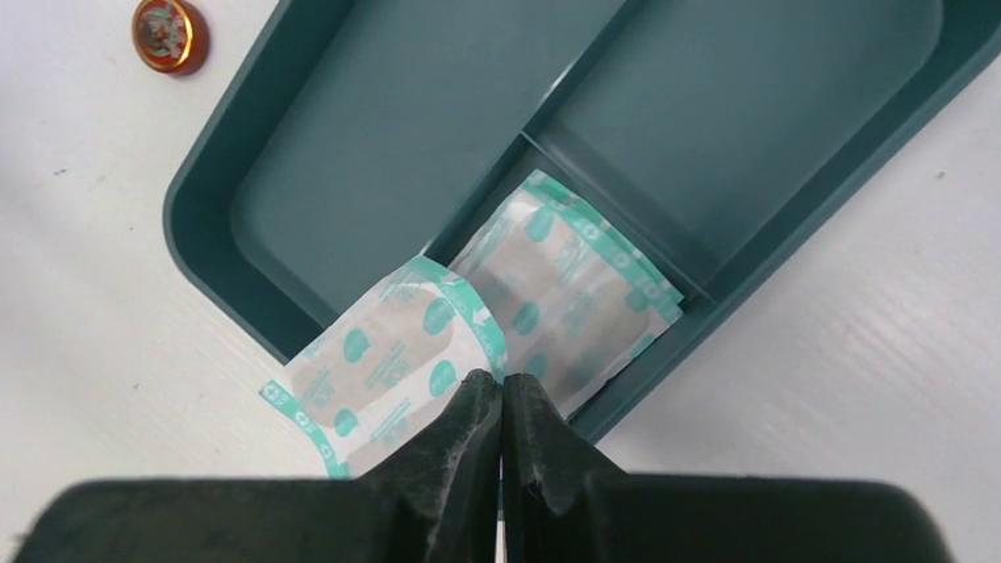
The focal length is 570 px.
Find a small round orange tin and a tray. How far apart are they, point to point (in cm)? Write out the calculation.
Small round orange tin: pixel (165, 55), depth ≈ 19.5 cm
Tray: pixel (714, 112), depth ≈ 17.1 cm
Offset in the image plane ≈ 18.4 cm
Depth offset = 19.5 - 17.1 = 2.4 cm
Total distance = √(offset in the image plane² + depth offset²) = √(18.4² + 2.4²) = 18.6 cm
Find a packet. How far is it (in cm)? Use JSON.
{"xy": [362, 391], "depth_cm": 17.5}
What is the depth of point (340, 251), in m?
0.204
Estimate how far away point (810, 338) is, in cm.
18.0
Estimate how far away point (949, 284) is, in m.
0.169
